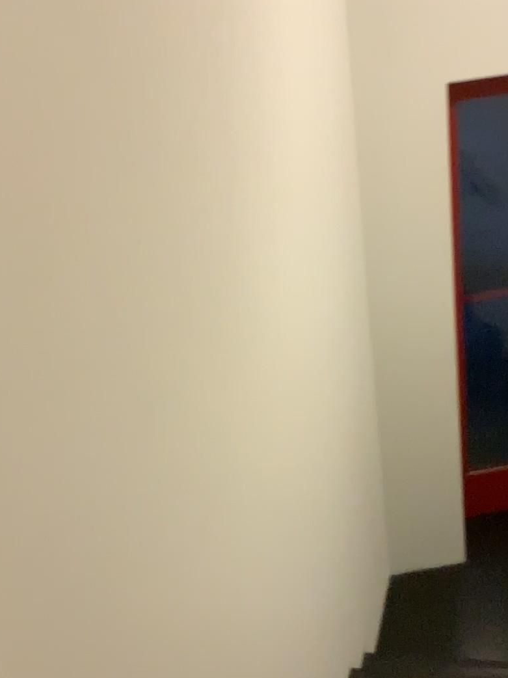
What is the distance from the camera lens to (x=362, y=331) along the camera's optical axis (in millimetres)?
3954

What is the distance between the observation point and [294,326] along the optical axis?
2883mm

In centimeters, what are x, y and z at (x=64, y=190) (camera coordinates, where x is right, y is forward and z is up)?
(-26, 148, 21)

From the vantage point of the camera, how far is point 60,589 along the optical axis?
1439 millimetres

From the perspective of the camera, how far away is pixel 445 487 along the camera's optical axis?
446cm

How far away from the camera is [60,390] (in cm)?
145

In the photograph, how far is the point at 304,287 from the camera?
3.02 m

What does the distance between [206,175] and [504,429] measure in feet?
10.3

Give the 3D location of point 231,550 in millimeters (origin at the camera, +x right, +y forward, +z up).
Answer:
(-50, 2266, -463)

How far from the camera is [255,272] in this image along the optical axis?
246 cm

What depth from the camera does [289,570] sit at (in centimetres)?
282

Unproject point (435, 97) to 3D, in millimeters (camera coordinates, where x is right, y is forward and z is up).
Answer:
(661, 3781, 877)

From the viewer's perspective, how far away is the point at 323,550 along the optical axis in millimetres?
3207
